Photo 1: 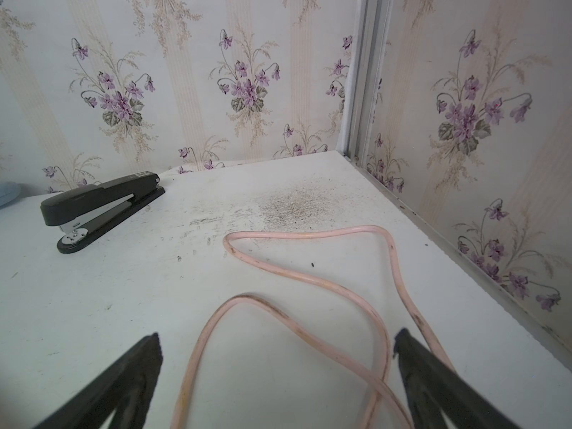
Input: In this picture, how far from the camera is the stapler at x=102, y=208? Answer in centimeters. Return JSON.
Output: {"estimate_cm": 30.8}
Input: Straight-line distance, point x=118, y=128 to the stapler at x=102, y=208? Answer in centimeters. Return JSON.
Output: {"estimate_cm": 17.6}
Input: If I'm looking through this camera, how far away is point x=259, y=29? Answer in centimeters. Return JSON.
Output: {"estimate_cm": 40.1}
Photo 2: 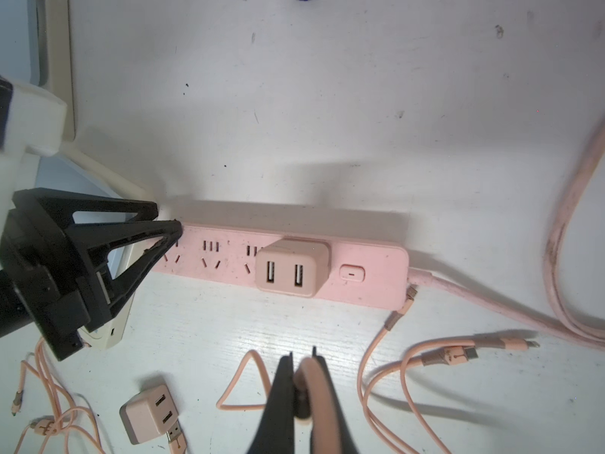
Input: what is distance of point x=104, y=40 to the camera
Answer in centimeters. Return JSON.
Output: {"estimate_cm": 26.5}
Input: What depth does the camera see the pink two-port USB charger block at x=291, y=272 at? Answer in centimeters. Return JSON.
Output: {"estimate_cm": 15.2}
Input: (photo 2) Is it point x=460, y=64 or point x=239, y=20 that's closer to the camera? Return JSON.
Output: {"estimate": "point x=460, y=64"}
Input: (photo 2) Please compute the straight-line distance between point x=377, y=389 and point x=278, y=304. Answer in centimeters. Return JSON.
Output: {"estimate_cm": 10.8}
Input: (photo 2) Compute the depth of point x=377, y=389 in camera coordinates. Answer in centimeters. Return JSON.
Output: {"estimate_cm": 21.9}
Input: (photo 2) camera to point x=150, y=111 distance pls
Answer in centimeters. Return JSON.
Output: {"estimate_cm": 25.7}
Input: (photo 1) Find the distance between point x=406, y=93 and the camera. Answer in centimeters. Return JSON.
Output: {"estimate_cm": 40.3}
